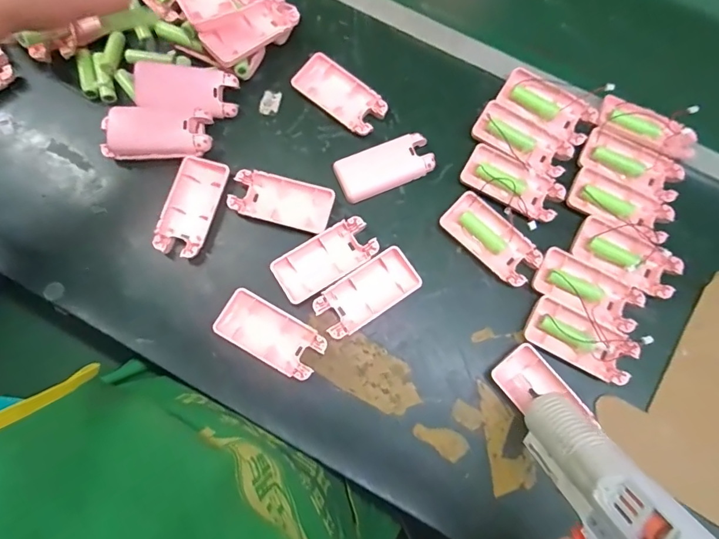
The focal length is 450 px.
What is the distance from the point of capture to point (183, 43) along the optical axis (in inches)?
17.55

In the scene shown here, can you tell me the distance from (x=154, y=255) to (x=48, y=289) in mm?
97

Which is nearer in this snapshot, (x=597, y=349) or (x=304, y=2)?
(x=597, y=349)

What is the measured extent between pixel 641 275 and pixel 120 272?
490 mm

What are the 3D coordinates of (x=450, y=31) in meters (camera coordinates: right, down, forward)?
(0.096, -0.251, 0.476)

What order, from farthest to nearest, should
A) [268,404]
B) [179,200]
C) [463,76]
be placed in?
1. [463,76]
2. [179,200]
3. [268,404]

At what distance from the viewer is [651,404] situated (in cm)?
40.1

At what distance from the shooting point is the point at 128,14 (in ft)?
1.285

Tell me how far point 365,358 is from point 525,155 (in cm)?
25.4

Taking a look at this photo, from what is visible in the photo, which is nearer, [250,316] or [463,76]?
[250,316]

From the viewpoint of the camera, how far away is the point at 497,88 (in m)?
0.464

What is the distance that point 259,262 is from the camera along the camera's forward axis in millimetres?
417

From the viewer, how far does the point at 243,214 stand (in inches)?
16.69

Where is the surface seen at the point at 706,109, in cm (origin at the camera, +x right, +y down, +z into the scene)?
(39.2, -18.0, 50.9)

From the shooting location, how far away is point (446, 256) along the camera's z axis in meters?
0.428

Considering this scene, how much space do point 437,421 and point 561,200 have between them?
23.8 centimetres

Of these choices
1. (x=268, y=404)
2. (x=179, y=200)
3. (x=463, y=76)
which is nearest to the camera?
(x=268, y=404)

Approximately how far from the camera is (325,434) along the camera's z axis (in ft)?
1.263

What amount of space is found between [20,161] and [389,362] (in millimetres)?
405

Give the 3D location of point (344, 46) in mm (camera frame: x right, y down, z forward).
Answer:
(-16, -237, 478)

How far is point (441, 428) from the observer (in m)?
0.393

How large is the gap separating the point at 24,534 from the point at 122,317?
0.252 metres
